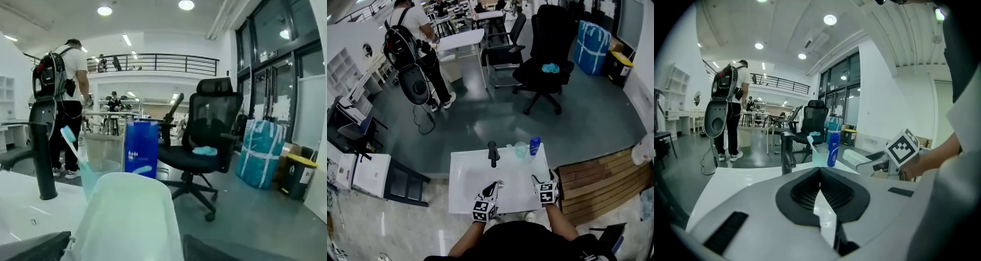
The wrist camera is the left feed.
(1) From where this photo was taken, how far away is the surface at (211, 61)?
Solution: Approximately 561.5 centimetres.
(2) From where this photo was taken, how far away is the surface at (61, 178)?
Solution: Approximately 116.9 centimetres.
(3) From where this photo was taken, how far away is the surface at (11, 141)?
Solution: Approximately 208.4 centimetres.
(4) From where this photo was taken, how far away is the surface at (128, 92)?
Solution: Approximately 616.5 centimetres.
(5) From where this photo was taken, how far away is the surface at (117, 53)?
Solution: Approximately 573.6 centimetres.
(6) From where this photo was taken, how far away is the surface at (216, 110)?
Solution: Approximately 124.8 centimetres.
